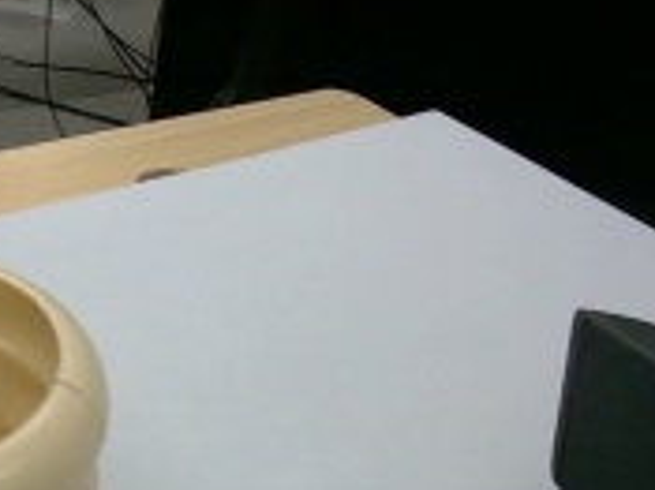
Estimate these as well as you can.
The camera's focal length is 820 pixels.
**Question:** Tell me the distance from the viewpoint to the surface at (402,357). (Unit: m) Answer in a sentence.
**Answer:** From the lens, the surface at (402,357) is about 0.397 meters away.

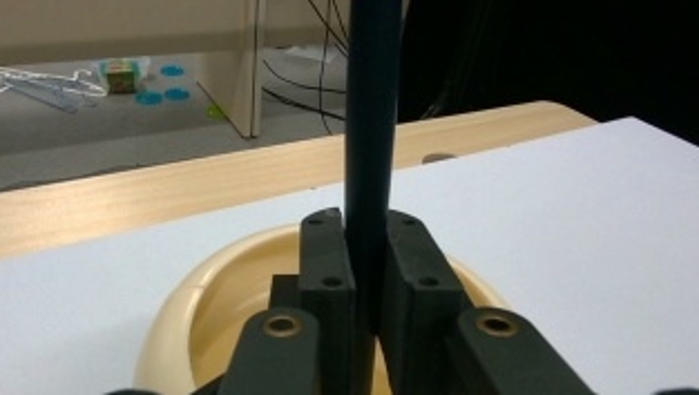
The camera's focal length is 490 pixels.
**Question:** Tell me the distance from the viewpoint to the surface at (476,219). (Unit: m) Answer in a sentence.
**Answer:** From the lens, the surface at (476,219) is about 0.341 meters away.

